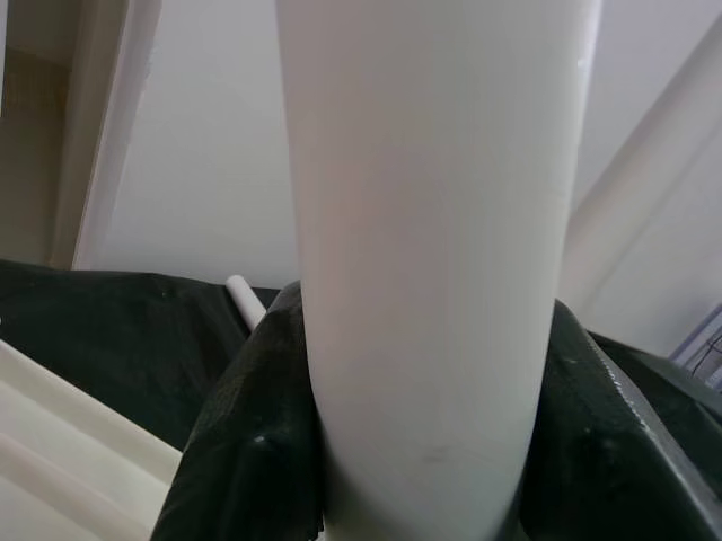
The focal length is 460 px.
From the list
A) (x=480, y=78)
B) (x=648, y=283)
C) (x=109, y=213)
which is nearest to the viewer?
(x=480, y=78)

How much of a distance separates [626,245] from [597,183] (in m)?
0.14

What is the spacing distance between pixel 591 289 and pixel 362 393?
0.87m

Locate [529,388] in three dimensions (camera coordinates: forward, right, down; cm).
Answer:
(5.7, 2.0, 1.5)

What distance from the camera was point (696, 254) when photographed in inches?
32.99

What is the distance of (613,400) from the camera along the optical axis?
5.6 cm

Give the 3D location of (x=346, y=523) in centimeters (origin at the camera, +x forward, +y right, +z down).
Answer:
(6.2, -0.3, 3.5)

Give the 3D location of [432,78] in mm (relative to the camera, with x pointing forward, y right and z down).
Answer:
(49, 7, -20)

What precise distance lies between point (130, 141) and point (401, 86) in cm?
58.1

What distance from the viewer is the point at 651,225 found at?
2.613 ft

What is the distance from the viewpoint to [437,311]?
52 millimetres

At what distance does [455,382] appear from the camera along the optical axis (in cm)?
5.3

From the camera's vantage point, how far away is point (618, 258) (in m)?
0.81

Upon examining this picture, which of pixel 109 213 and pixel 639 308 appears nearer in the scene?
pixel 109 213

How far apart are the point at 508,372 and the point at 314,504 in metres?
0.03

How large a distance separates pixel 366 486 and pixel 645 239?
896 millimetres

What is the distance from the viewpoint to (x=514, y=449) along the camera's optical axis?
5.8cm

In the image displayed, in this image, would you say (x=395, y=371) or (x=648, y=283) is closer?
(x=395, y=371)

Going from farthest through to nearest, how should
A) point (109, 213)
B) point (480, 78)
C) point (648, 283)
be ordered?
point (648, 283) → point (109, 213) → point (480, 78)

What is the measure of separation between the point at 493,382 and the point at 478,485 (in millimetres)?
14

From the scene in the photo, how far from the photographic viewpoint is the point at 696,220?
80.8 cm

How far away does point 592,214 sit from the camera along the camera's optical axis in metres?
0.77
